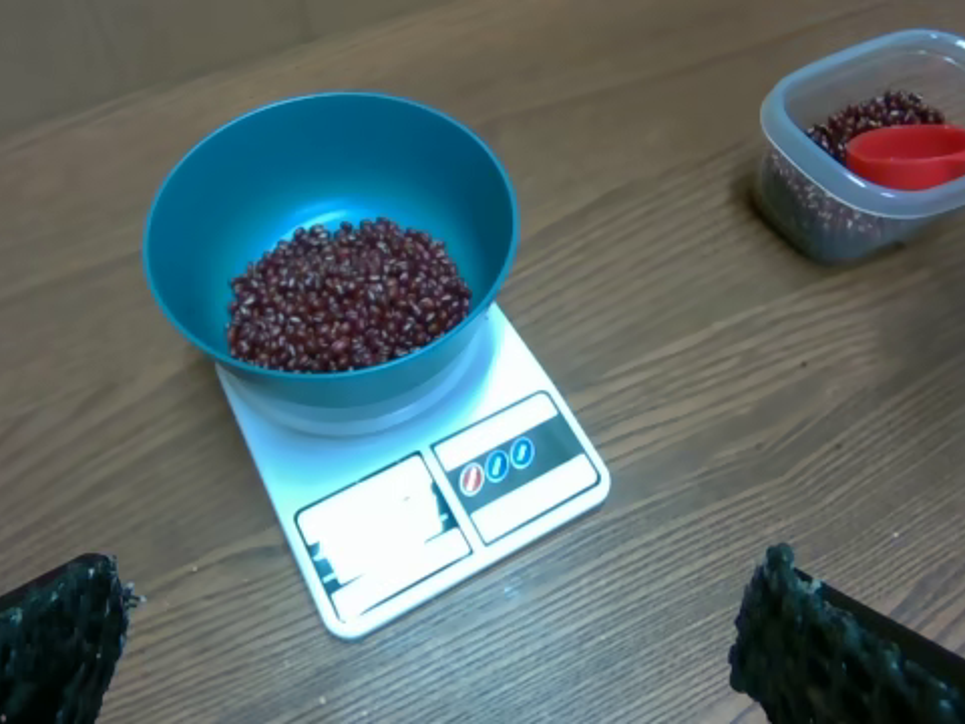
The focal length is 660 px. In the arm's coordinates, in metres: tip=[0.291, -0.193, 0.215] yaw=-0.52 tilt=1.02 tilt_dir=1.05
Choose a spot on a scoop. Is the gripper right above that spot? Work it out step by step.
Scoop: pixel (907, 157)
Spot straight below the gripper: (436, 714)
Error right in the image: about 0.284 m
Error up in the image: about 0.297 m
Image right, in the arm's axes = (cos(yaw), sin(yaw)) = (cos(-0.52), sin(-0.52)) = (0.868, -0.497)
Image up, in the arm's axes = (-sin(yaw), cos(yaw)) = (0.497, 0.868)
Move = error right * image right + error up * image up = 0.284 * (0.868, -0.497) + 0.297 * (0.497, 0.868) = (0.394, 0.117) m
Goal = tip + move = (0.291, -0.193) + (0.394, 0.117) = (0.685, -0.076) m
Distance to move = sqrt(0.394^2 + 0.117^2) = 0.411 m
Lined up (within 0.02 m)? 0.411 >= 0.02, so no
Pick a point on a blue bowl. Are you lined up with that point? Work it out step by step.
Blue bowl: pixel (330, 159)
Spot straight below the gripper: (436, 714)
Error right in the image: about -0.062 m
Error up in the image: about 0.263 m
Image right, in the arm's axes = (cos(yaw), sin(yaw)) = (cos(-0.52), sin(-0.52)) = (0.868, -0.497)
Image up, in the arm's axes = (-sin(yaw), cos(yaw)) = (0.497, 0.868)
Move = error right * image right + error up * image up = -0.062 * (0.868, -0.497) + 0.263 * (0.497, 0.868) = (0.077, 0.259) m
Goal = tip + move = (0.291, -0.193) + (0.077, 0.259) = (0.368, 0.066) m
Distance to move = sqrt(0.077^2 + 0.259^2) = 0.270 m
Lined up (within 0.02 m)? 0.270 >= 0.02, so no
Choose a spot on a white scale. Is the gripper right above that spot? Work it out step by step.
White scale: pixel (425, 481)
Spot straight below the gripper: (436, 714)
Error right in the image: about -0.007 m
Error up in the image: about 0.099 m
Image right, in the arm's axes = (cos(yaw), sin(yaw)) = (cos(-0.52), sin(-0.52)) = (0.868, -0.497)
Image up, in the arm's axes = (-sin(yaw), cos(yaw)) = (0.497, 0.868)
Move = error right * image right + error up * image up = -0.007 * (0.868, -0.497) + 0.099 * (0.497, 0.868) = (0.043, 0.089) m
Goal = tip + move = (0.291, -0.193) + (0.043, 0.089) = (0.334, -0.104) m
Distance to move = sqrt(0.043^2 + 0.089^2) = 0.099 m
Lined up (within 0.02 m)? 0.099 >= 0.02, so no
